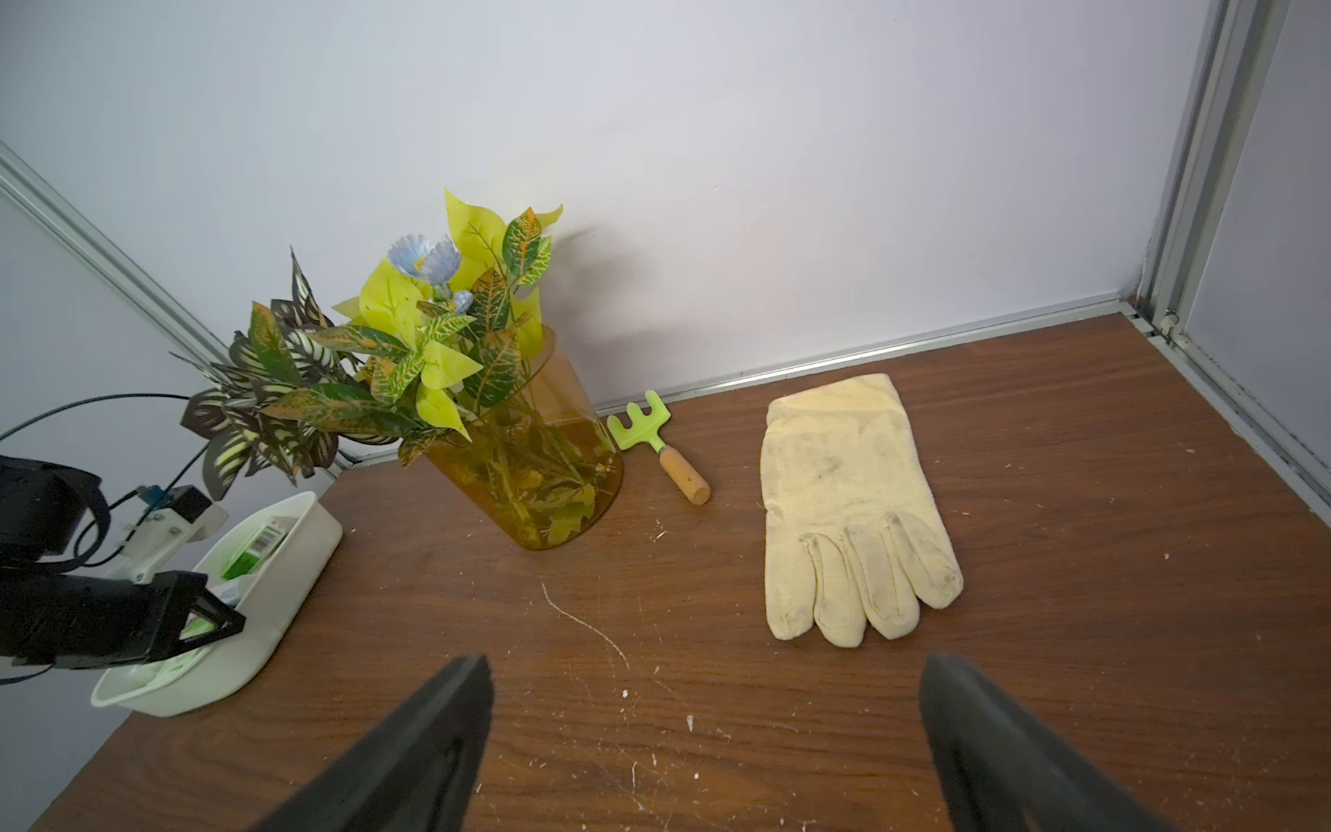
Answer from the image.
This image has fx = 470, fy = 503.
What would you say the width of the cream glove is?
Answer: 133 millimeters
Depth comparison between the cream glove and the amber plant pot: which is farther?
Answer: The amber plant pot
What's the length of the vector from the cream glove at (x=850, y=504) to the storage box at (x=285, y=576)?
Answer: 661 millimeters
